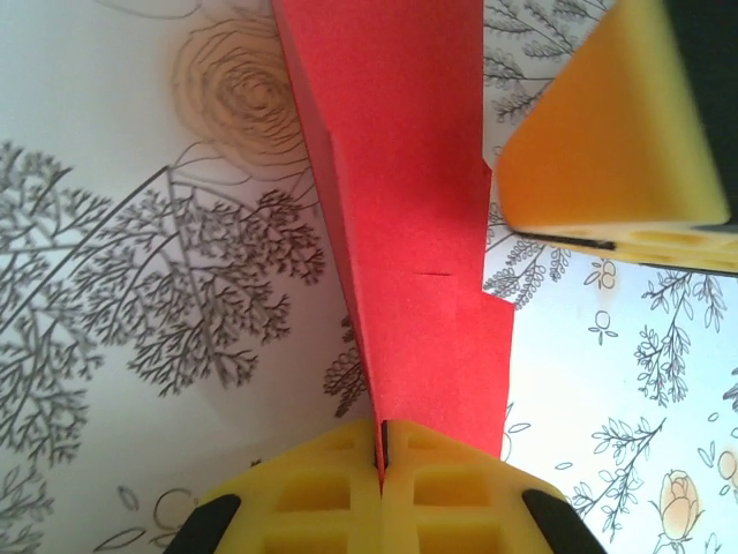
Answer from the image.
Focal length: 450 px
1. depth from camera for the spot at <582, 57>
about 68 millimeters
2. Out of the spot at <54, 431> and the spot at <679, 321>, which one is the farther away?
the spot at <679, 321>
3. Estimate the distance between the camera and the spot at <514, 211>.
about 86 millimeters
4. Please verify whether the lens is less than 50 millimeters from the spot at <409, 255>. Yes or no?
no
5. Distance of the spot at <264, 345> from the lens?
about 95 millimeters
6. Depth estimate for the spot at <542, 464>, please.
about 115 millimeters
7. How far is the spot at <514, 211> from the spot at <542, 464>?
about 70 millimeters
